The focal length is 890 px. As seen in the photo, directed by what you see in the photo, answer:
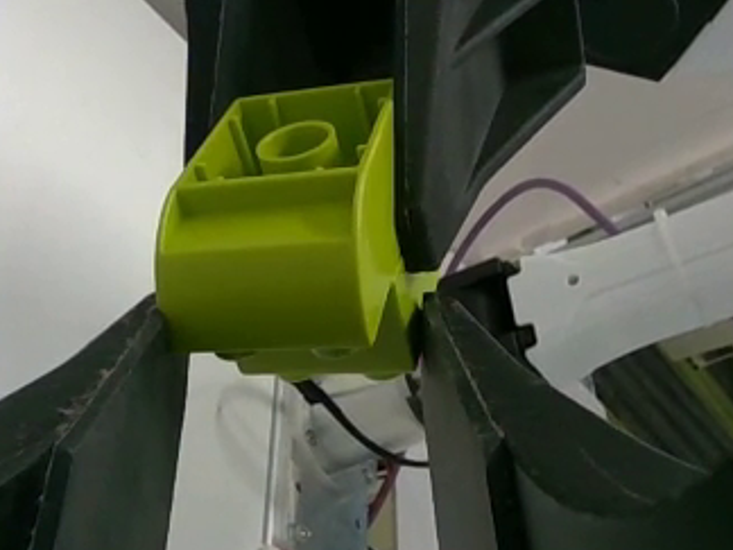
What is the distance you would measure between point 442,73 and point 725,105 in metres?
0.717

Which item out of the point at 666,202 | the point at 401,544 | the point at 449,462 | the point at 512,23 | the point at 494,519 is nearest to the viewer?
the point at 494,519

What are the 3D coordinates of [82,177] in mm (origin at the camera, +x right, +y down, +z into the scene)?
(-161, -55, 496)

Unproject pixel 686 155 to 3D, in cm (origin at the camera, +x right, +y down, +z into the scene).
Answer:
(29.7, -11.2, 82.4)

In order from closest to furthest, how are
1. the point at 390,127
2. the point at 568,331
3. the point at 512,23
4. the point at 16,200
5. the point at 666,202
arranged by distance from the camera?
the point at 390,127 < the point at 512,23 < the point at 16,200 < the point at 568,331 < the point at 666,202

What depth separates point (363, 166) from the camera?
12.7 centimetres

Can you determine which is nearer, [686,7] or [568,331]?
[686,7]

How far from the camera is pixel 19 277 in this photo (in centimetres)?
42.9

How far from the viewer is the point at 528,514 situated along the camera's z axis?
7.0cm

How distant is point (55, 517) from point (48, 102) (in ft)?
1.493

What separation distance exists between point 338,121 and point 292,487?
42.0 centimetres

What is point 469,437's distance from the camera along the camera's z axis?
99 millimetres

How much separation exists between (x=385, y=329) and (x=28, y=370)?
323 millimetres

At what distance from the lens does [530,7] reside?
172 mm

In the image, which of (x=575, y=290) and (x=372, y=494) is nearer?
(x=575, y=290)

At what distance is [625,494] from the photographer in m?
0.068

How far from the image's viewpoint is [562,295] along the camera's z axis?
486 millimetres

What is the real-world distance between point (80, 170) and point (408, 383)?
22.9 cm

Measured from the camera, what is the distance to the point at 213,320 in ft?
0.420

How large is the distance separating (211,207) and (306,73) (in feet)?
0.225

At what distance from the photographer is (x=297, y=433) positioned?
56.0 cm

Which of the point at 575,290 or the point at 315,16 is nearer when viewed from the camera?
the point at 315,16

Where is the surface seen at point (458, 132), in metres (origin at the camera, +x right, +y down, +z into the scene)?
(0.016, -0.025, 0.155)
